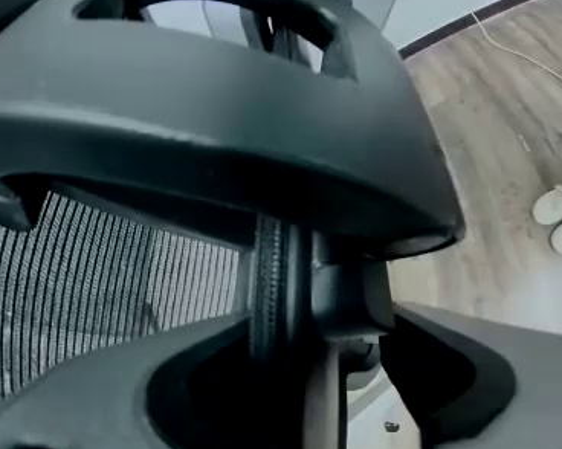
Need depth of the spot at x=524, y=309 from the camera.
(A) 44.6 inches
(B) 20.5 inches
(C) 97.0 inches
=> B
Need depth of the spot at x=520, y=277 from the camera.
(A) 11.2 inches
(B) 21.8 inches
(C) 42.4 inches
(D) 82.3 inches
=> B
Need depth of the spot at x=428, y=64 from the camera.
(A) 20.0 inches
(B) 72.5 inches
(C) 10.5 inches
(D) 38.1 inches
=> D
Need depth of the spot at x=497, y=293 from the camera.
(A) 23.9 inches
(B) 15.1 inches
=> A
